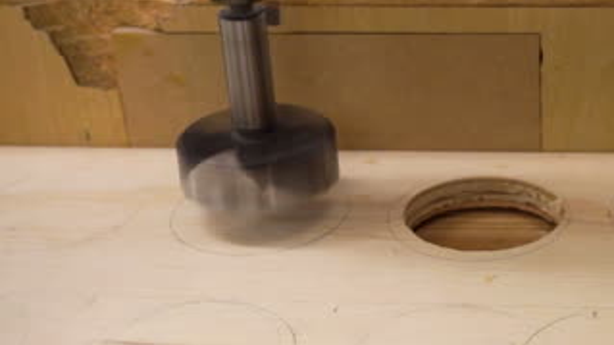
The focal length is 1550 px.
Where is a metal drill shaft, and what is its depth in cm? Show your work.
Location: (247, 68)
Opposite edges: (241, 10), (255, 130)
Size in pixels = √((255 − 241)² + (130 − 10)²) = 121 px
Real size ≈ 4.6 cm
Distance = focal length × real size / size in pixels = 1550 × 4.6 / 121 = 58.9 cm
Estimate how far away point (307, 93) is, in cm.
65.3
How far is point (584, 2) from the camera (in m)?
0.62
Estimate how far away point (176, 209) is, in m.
0.61
